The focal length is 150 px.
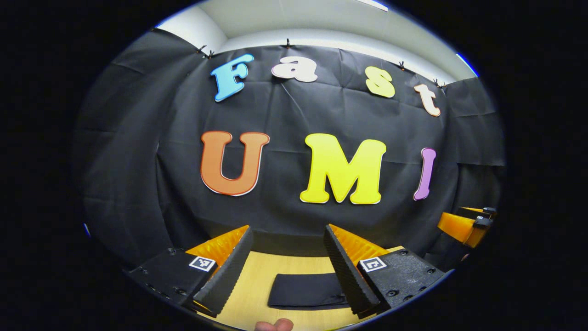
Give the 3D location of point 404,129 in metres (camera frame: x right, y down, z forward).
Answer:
(0.535, -0.210, 0.536)

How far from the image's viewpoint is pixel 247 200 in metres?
0.550

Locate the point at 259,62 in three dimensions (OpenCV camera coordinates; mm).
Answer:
(-185, -663, 597)

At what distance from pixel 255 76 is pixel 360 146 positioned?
24.76 inches

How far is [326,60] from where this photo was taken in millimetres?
568

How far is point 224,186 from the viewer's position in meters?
0.557

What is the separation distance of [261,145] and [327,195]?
33.9 cm

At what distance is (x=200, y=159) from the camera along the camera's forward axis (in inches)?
22.75

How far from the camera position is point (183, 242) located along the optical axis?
22.17 inches

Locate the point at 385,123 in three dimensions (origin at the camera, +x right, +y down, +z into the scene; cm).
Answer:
(41.7, -22.7, 53.8)

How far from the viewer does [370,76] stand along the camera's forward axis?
0.535 meters

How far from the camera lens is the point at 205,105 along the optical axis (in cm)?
60.2

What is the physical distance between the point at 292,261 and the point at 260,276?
0.180 meters

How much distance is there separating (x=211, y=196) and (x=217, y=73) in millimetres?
768

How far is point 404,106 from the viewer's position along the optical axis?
53.8 centimetres

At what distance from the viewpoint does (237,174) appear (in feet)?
1.854

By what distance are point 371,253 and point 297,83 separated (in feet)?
2.299

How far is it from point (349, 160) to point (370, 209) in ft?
0.829
